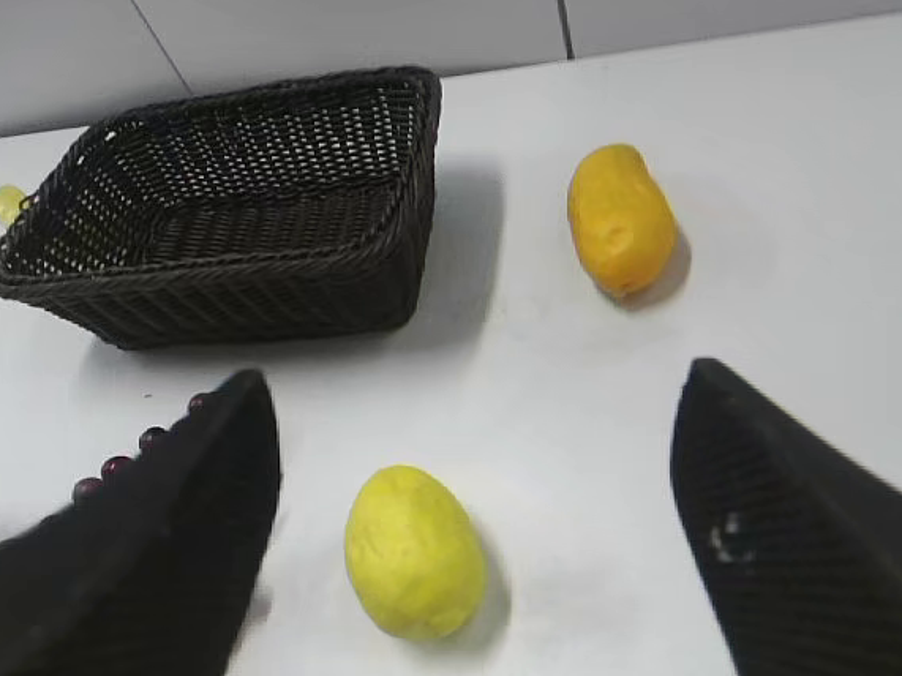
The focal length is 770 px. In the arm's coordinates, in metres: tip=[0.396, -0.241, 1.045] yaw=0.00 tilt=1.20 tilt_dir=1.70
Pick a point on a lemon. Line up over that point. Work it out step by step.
Lemon: pixel (624, 226)
Where the gripper would land: below the image
Gap right in the image ≈ 0.025 m
Gap up in the image ≈ 0.252 m
Image right, in the arm's axes = (cos(yaw), sin(yaw)) = (cos(0.00), sin(0.00)) = (1.000, 0.000)
Image up, in the arm's axes = (-sin(yaw), cos(yaw)) = (0.000, 1.000)
Move = gap right * image right + gap up * image up = 0.025 * (1.000, 0.000) + 0.252 * (0.000, 1.000) = (0.025, 0.252) m
New position = tip + move = (0.396, -0.241) + (0.025, 0.252) = (0.421, 0.011) m
Length of the move = sqrt(0.025^2 + 0.252^2) = 0.253 m
Lined up already (within 0.02 m)? 0.253 >= 0.02, so no
